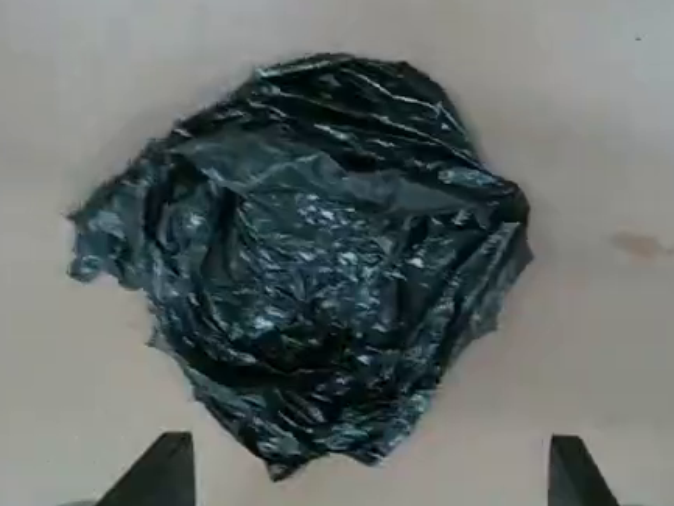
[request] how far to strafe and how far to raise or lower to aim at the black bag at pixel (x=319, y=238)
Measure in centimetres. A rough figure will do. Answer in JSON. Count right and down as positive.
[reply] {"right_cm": -8, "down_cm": -1}
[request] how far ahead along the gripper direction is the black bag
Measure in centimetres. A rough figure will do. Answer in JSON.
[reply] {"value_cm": 41}
